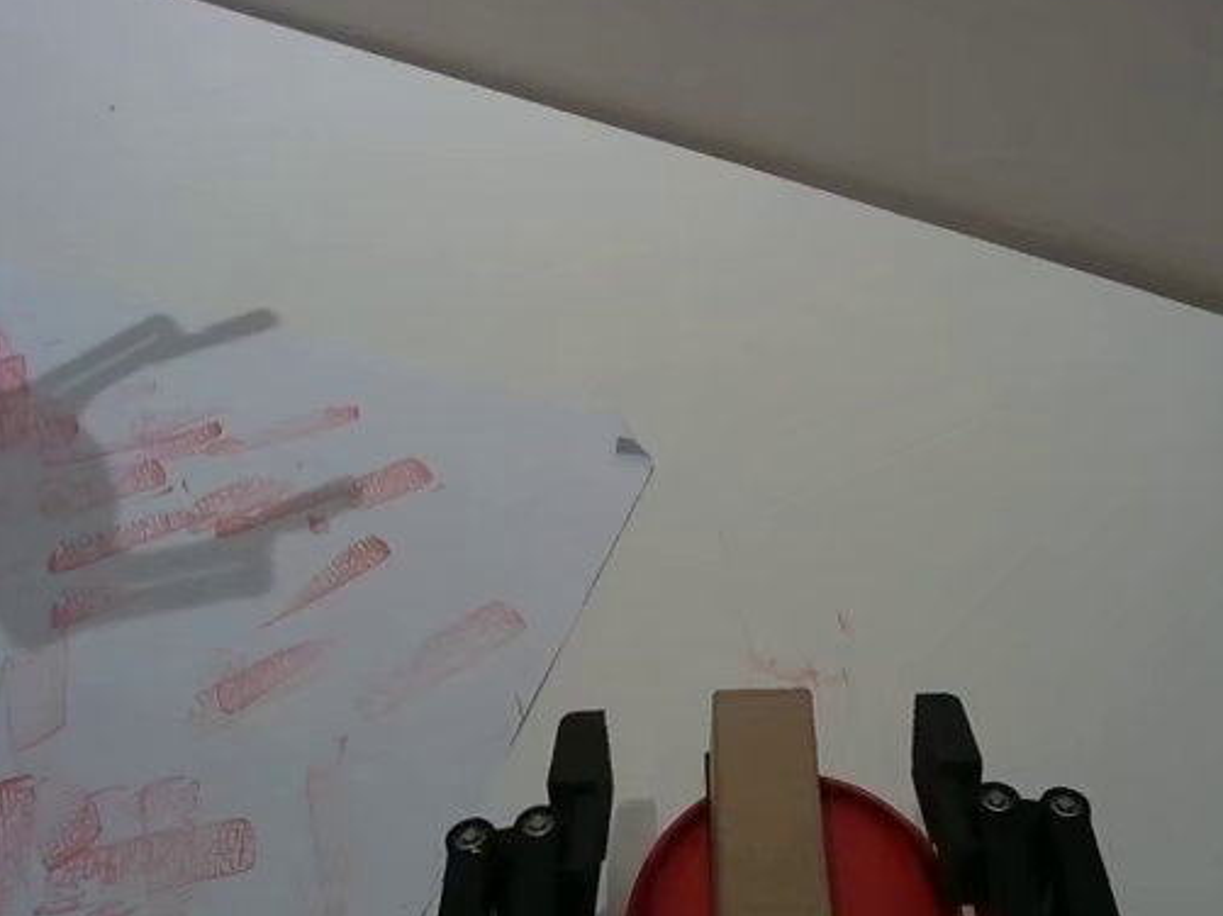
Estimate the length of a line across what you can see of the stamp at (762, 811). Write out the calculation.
Actual span ≈ 1.8 cm
Opposite edges: (710, 816), (822, 807)
Span in the image = √((822 - 710)² + (816 - 807)²) = 112 px
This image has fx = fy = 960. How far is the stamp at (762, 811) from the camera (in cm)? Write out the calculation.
Depth = focal length · actual span / span in the image = 960 · 1.8 / 112 = 15.4 cm
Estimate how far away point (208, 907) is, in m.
0.20
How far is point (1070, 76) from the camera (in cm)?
31.5
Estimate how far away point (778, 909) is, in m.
0.14
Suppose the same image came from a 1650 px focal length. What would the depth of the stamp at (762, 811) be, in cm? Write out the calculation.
Depth = focal length · actual span / span in the image = 1650 · 1.8 / 112 = 26.5 cm
